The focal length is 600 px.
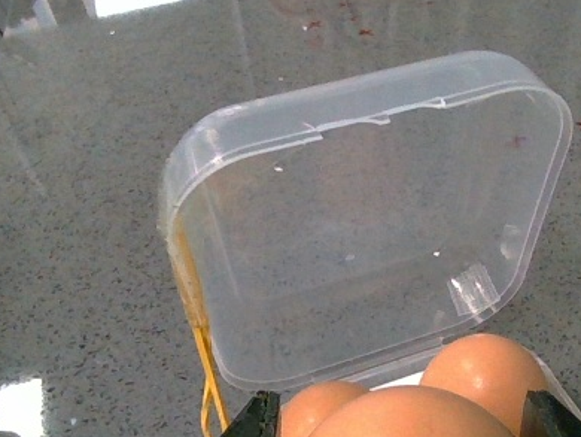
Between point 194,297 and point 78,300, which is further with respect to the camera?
point 78,300

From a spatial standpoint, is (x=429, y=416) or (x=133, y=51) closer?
(x=429, y=416)

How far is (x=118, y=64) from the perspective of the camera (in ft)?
1.75

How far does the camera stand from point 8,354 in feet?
0.91

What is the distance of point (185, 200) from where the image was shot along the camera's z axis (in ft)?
0.41

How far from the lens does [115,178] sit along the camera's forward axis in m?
0.39

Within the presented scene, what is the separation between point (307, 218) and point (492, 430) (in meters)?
0.09

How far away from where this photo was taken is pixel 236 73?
49.3 centimetres

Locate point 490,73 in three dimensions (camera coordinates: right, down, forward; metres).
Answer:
(0.045, -0.032, 0.134)

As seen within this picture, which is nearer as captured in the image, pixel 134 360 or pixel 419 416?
pixel 419 416

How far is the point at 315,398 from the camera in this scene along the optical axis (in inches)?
6.39

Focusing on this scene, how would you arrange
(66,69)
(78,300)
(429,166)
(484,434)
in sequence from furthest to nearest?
(66,69)
(78,300)
(429,166)
(484,434)

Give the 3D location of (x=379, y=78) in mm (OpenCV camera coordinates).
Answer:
(20, -31, 135)

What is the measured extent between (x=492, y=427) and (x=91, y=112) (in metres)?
0.44

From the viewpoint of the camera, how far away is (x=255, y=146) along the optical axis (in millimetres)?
123

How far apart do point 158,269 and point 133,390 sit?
0.248 feet

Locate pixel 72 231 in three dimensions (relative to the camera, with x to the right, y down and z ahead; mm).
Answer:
(-123, 8, 348)

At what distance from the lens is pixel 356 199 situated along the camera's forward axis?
156 mm

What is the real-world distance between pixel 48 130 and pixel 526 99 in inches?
15.41

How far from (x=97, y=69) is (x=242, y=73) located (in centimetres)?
13.0

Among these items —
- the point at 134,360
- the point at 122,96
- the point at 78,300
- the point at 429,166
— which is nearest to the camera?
the point at 429,166

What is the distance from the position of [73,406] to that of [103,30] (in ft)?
1.48

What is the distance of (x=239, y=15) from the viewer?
59.9 centimetres
